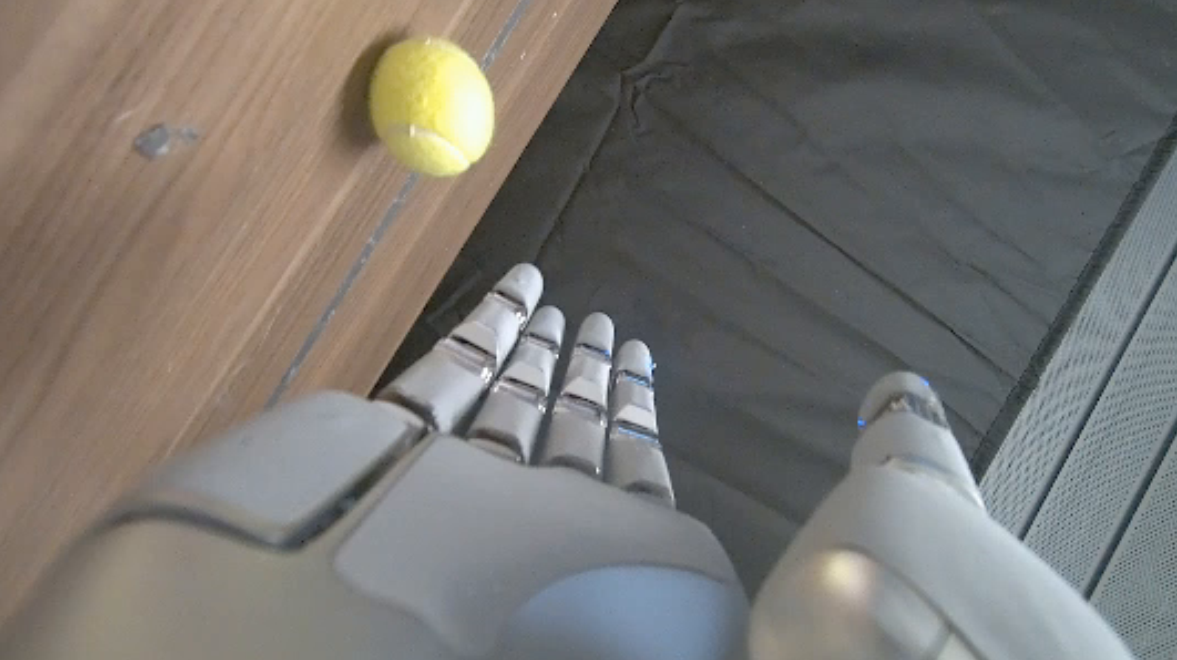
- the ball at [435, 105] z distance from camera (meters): 0.25
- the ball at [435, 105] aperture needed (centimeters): 6
